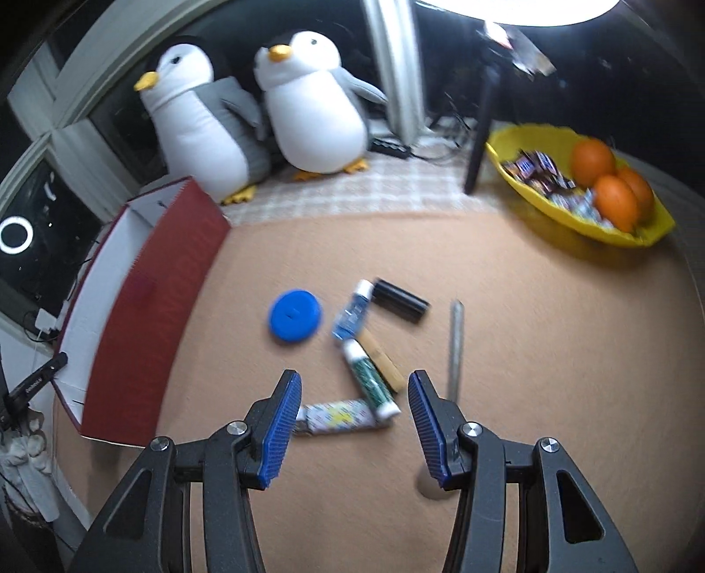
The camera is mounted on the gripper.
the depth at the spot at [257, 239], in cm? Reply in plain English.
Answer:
The spot at [257, 239] sits 31.9 cm from the camera.
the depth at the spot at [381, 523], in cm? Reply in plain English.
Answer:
The spot at [381, 523] sits 16.0 cm from the camera.
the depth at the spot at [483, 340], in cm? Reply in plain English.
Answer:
The spot at [483, 340] sits 21.0 cm from the camera.
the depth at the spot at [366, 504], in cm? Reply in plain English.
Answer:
The spot at [366, 504] sits 17.0 cm from the camera.
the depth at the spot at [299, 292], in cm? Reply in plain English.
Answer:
The spot at [299, 292] sits 25.2 cm from the camera.
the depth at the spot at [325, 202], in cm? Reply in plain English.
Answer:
The spot at [325, 202] sits 32.4 cm from the camera.
